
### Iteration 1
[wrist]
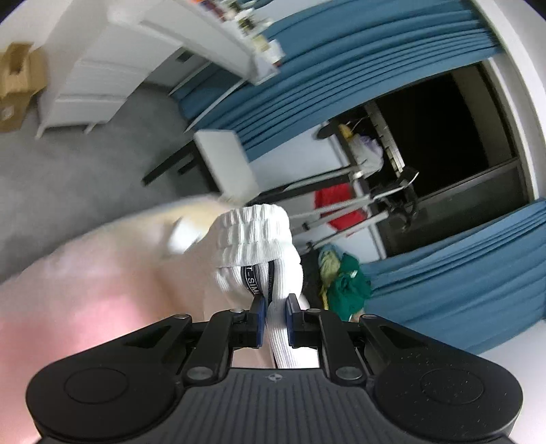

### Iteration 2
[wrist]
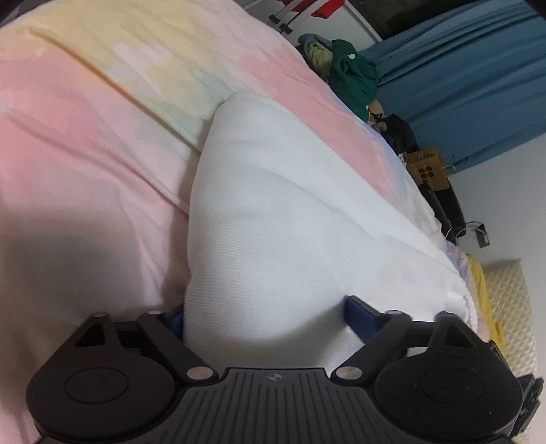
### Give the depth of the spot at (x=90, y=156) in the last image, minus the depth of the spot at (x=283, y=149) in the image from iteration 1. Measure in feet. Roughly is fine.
-5 ft

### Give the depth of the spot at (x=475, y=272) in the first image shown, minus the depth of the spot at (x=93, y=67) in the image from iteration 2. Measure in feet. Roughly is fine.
5 ft

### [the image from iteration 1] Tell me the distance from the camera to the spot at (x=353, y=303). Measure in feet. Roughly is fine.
about 5 ft

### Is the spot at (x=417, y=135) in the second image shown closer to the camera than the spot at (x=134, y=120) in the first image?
no

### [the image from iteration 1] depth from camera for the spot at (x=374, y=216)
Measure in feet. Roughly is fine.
about 4 ft

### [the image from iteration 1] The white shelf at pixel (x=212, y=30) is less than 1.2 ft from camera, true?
no

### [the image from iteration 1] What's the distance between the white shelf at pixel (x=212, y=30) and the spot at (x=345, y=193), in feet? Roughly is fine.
about 3 ft

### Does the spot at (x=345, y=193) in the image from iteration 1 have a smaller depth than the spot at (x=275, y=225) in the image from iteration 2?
no

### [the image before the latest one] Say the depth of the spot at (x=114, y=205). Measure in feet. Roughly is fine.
about 3 ft

